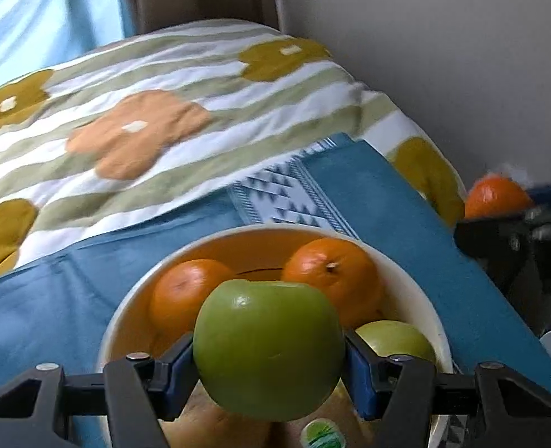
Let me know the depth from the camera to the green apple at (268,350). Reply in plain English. That's 11.0 cm.
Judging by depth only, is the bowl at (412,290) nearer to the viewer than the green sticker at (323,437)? No
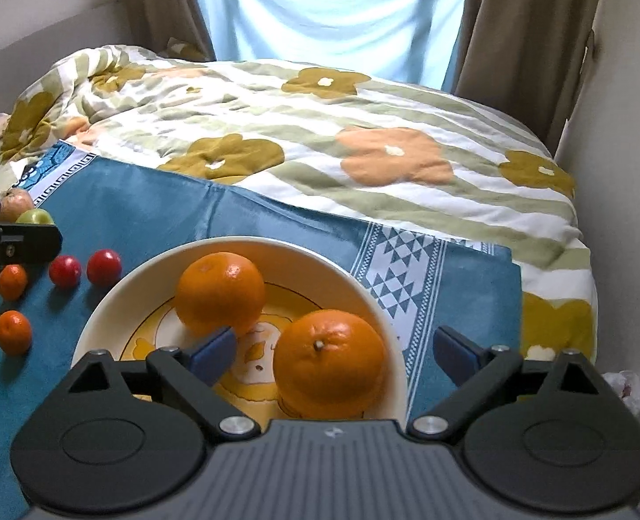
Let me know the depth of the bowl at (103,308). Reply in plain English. That's 18.5 cm.
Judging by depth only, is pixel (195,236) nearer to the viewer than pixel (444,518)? No
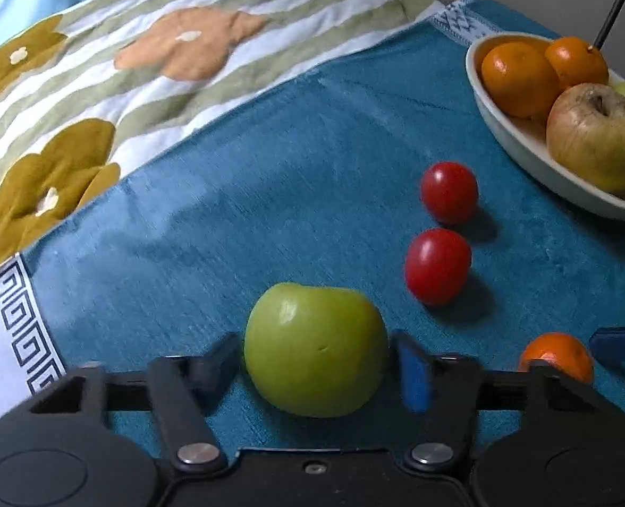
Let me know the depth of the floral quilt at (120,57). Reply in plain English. That's 62.0 cm.
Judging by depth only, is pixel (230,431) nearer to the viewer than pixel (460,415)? No
